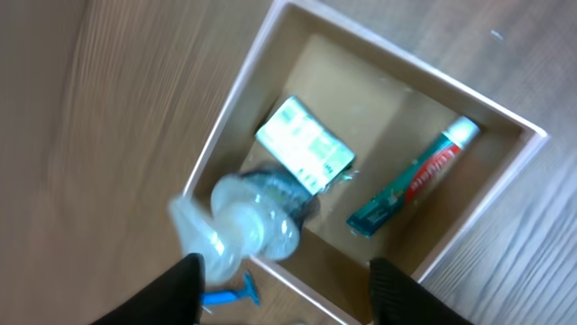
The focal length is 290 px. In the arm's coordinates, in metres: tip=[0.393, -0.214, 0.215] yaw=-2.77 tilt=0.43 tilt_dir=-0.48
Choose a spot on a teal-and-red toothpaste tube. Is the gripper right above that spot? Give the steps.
Teal-and-red toothpaste tube: pixel (367, 219)
Going straight down, the gripper lands at: (350, 168)
Gap right in the picture ≈ 0.021 m
Gap up in the picture ≈ -0.051 m
Picture right, in the arm's axes = (cos(yaw), sin(yaw)) = (cos(-2.77), sin(-2.77)) = (-0.932, -0.363)
Picture up, in the arm's axes = (-sin(yaw), cos(yaw)) = (0.363, -0.932)
Move = gap right × picture right + gap up × picture up = 0.021 × (-0.932, -0.363) + (-0.051) × (0.363, -0.932) = (-0.038, 0.040) m
New position = tip + move = (0.393, -0.214) + (-0.038, 0.040) = (0.355, -0.174) m
Distance to move = √((-0.038)² + 0.040²) = 0.055 m
Lined up (within 0.02 m)? 0.055 ≥ 0.02, so no
